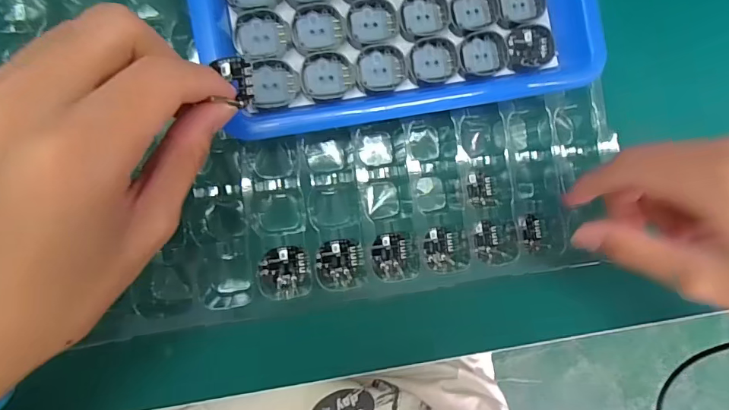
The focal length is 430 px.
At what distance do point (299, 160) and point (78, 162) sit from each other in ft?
0.510

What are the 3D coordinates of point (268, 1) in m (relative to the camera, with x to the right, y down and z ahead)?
(-0.052, -0.110, 0.226)

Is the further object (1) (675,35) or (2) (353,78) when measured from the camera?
(1) (675,35)

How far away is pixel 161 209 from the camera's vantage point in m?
0.152

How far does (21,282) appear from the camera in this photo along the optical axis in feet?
0.400

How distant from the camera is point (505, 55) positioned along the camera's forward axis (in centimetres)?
24.8

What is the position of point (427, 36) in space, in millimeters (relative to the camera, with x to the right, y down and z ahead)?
(36, -97, 239)

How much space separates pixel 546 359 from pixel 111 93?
112.7 cm

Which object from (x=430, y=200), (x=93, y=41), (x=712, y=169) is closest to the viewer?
(x=93, y=41)

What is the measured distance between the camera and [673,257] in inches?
7.70

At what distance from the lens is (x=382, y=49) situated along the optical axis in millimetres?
236

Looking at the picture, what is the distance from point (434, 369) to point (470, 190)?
0.635 ft

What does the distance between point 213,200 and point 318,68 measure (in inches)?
3.88

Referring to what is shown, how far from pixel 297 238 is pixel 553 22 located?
0.204 meters

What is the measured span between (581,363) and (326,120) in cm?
106.6

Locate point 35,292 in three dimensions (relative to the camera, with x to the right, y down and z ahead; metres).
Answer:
(-0.092, 0.024, 0.125)

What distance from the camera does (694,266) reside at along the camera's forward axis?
7.50 inches

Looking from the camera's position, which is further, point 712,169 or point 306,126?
point 306,126

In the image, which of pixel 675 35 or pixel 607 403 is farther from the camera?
pixel 607 403

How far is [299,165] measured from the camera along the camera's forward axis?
0.266 m

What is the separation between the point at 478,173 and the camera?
0.929 feet

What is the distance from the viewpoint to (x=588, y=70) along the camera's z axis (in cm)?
24.4

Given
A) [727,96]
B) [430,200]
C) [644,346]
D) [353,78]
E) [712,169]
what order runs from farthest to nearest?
[644,346], [727,96], [430,200], [353,78], [712,169]
